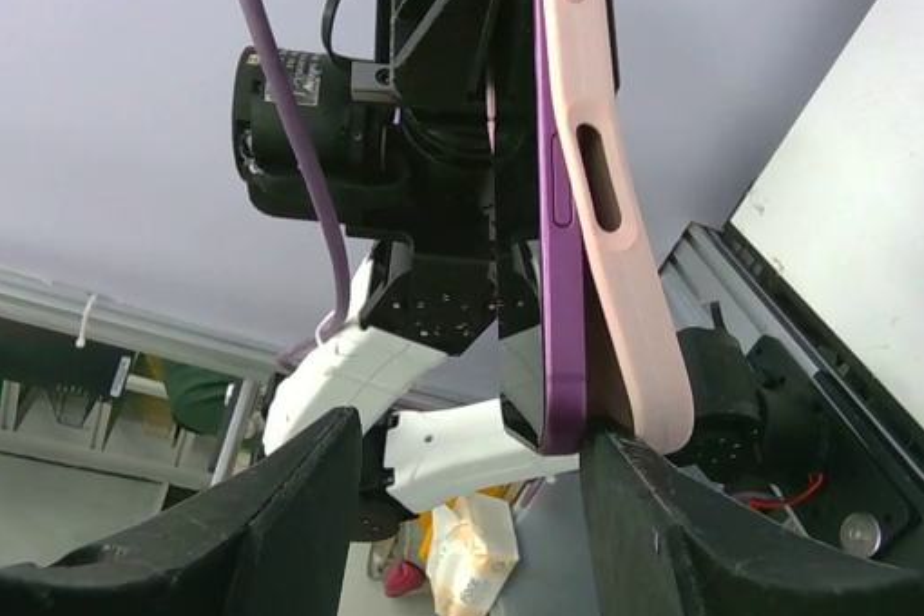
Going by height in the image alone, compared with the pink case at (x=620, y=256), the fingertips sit lower.
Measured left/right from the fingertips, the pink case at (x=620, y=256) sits 3 cm right.
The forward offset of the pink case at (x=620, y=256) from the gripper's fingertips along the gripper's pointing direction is 1 cm.
